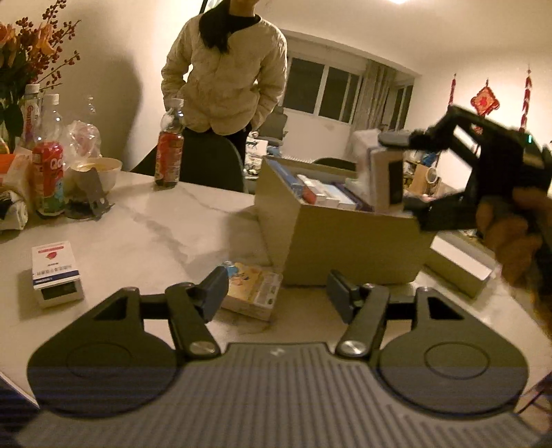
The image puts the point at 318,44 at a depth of 13.2 feet.
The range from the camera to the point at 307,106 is 15.1 feet.
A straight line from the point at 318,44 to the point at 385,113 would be 6.0 feet long.
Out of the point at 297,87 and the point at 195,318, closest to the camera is the point at 195,318.
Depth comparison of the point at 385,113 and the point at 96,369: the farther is the point at 385,113.
